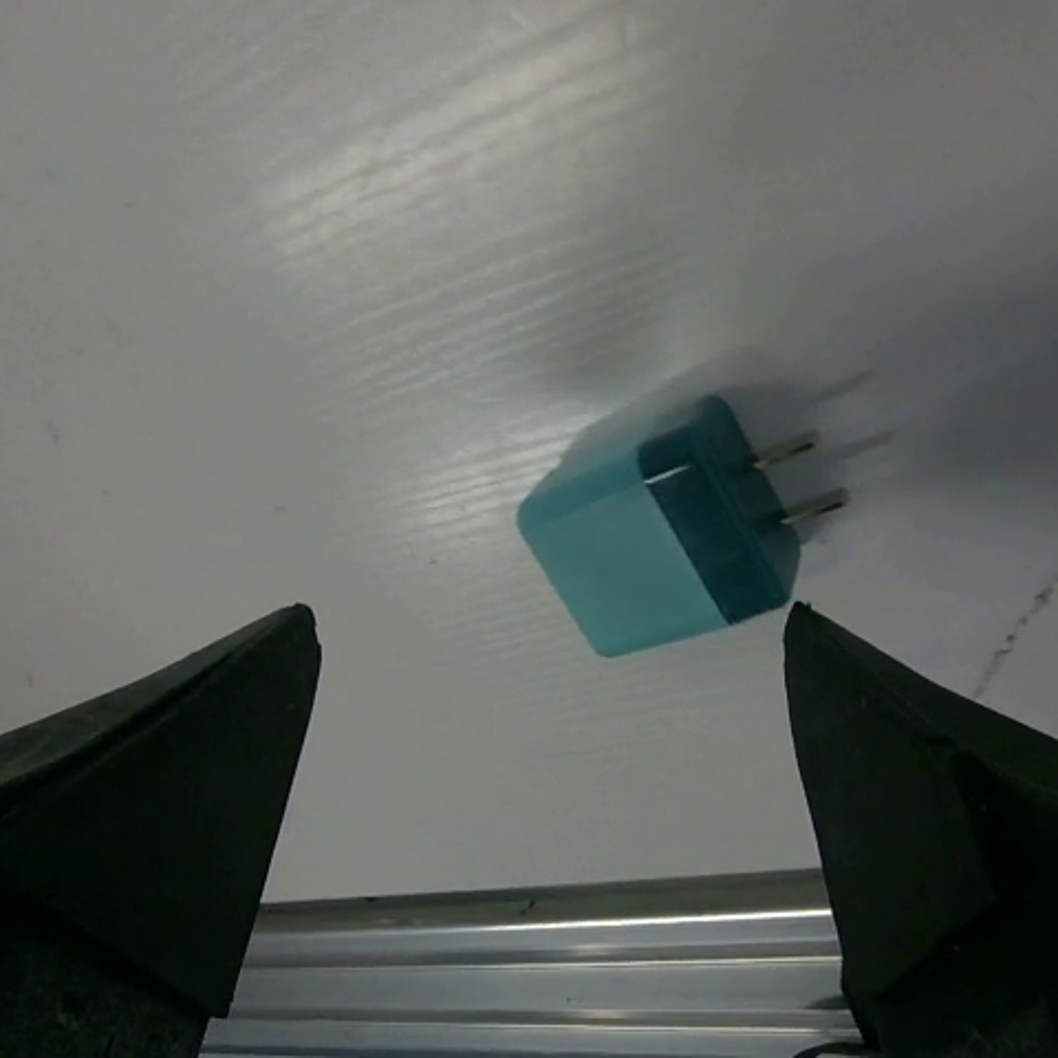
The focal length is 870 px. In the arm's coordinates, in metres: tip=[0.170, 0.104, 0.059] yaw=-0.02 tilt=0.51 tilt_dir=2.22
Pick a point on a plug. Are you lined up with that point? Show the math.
Plug: pixel (660, 534)
Going straight down, the gripper lands at: (599, 553)
Error right in the image: about 0.013 m
Error up in the image: about 0.007 m
Image right, in the arm's axes = (cos(yaw), sin(yaw)) = (cos(-0.02), sin(-0.02)) = (1.000, -0.020)
Image up, in the arm's axes = (-sin(yaw), cos(yaw)) = (0.020, 1.000)
Move = error right * image right + error up * image up = 0.013 * (1.000, -0.020) + 0.007 * (0.020, 1.000) = (0.013, 0.007) m
Goal = tip + move = (0.170, 0.104) + (0.013, 0.007) = (0.183, 0.111) m
Length of the move = sqrt(0.013^2 + 0.007^2) = 0.015 m
Lined up (within 0.02 m)? 0.015 < 0.02, so yes
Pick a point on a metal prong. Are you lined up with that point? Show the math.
Metal prong: pixel (832, 501)
Going straight down, the gripper lands at: (599, 553)
Error right in the image: about 0.042 m
Error up in the image: about 0.006 m
Image right, in the arm's axes = (cos(yaw), sin(yaw)) = (cos(-0.02), sin(-0.02)) = (1.000, -0.020)
Image up, in the arm's axes = (-sin(yaw), cos(yaw)) = (0.020, 1.000)
Move = error right * image right + error up * image up = 0.042 * (1.000, -0.020) + 0.006 * (0.020, 1.000) = (0.042, 0.005) m
Goal = tip + move = (0.170, 0.104) + (0.042, 0.005) = (0.212, 0.109) m
Length of the move = sqrt(0.042^2 + 0.005^2) = 0.042 m
Lined up (within 0.02 m)? 0.042 >= 0.02, so no
